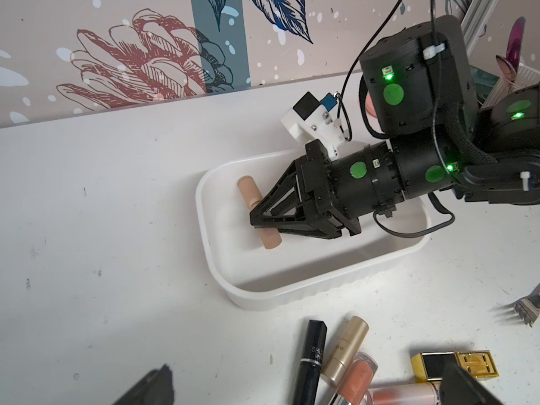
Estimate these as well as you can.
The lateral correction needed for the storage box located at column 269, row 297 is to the left.
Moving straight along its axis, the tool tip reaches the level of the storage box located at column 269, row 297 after 15.4 cm.
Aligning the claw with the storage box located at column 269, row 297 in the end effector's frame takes 3.6 cm left and 10.3 cm down.
